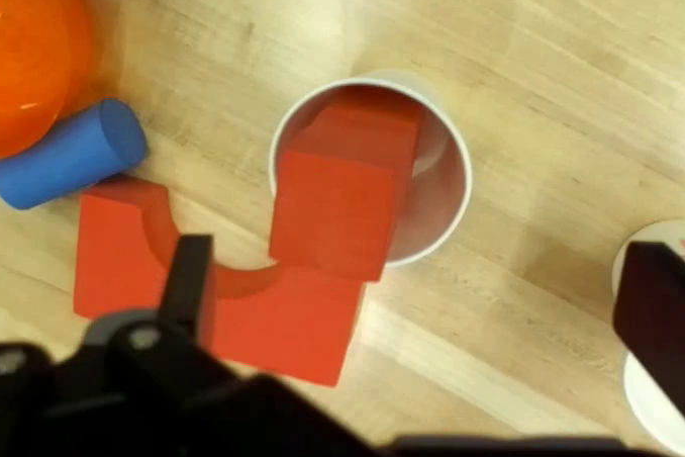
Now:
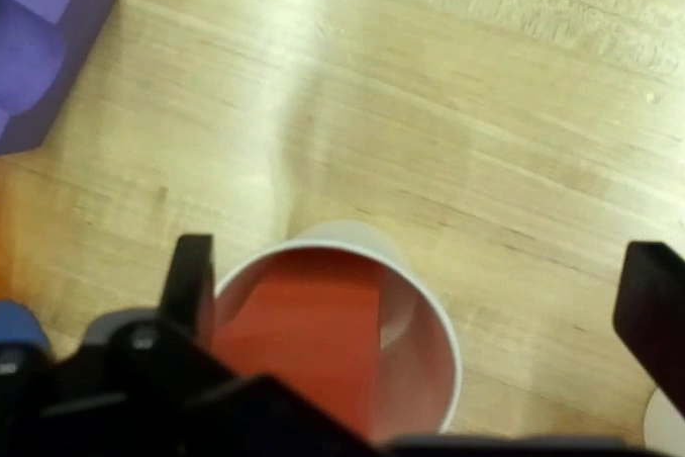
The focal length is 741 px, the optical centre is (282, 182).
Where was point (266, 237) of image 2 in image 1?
[332, 74]
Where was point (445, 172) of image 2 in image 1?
[489, 39]
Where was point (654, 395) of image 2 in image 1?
[626, 242]
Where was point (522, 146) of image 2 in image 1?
[559, 25]
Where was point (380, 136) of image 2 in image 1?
[439, 2]
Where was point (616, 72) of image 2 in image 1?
out of view
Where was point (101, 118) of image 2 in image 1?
out of view
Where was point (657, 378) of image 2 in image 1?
on the gripper
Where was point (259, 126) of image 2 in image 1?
out of view
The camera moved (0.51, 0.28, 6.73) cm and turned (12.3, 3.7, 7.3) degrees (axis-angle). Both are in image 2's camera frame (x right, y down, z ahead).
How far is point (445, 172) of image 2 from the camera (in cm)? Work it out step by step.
In image 1: (489, 39)
Lens distortion: small
Corrected for the turn = (489, 39) rotated by (-12.3, -3.7, -7.3) degrees = (425, 179)
Parallax in x = 425 - 445 = -20 px
Pixels from centre = 425 - 282 = 143 px
Depth = (focal length * move right - pixels from centre * move ahead) / parallax = (741 * 0.51 - 143 * 6.73) / (-20) = (377.91 - 962.39) / (-20) = -584.48 / (-20) = 29.2 cm
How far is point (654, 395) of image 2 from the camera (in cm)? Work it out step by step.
In image 1: (626, 242)
Lens distortion: small
Corrected for the turn = (626, 242) rotated by (-12.3, -3.7, -7.3) degrees = (595, 361)
Parallax in x = 595 - 654 = -59 px
Pixels from centre = 595 - 282 = 313 px
Depth = (focal length * move right - pixels from centre * move ahead) / parallax = (741 * 0.51 - 313 * 6.73) / (-59) = (377.91 - 2106.49) / (-59) = -1728.58 / (-59) = 29.3 cm
